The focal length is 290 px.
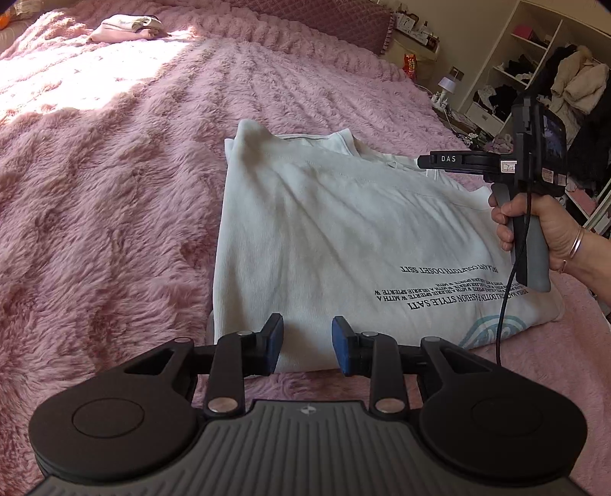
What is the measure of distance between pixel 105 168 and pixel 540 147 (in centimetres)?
38.9

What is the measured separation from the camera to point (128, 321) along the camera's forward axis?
13.5 cm

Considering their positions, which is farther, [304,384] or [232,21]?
[232,21]

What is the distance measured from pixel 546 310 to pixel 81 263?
0.509 m

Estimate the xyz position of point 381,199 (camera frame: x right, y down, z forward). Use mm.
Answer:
(83, -63, 309)

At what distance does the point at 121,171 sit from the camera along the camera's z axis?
201 millimetres

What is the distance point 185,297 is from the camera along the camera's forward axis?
15.7 centimetres

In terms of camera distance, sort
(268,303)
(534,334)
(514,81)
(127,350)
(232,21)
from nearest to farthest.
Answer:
(127,350) → (268,303) → (534,334) → (232,21) → (514,81)

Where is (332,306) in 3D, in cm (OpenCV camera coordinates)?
(1.7, 3.2, 18.0)

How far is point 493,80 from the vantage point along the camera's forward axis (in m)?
2.005

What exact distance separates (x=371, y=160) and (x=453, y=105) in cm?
265.1

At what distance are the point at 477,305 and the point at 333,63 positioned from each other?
142.1 cm

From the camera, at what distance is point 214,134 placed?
0.300 m

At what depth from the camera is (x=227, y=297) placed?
0.512ft

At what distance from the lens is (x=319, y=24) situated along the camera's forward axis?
1.371 meters

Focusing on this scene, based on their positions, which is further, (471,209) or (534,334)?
(471,209)

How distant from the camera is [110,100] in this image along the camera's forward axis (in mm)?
291

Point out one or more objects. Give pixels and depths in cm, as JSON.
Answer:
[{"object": "bed", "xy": [115, 172], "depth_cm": 19.8}]
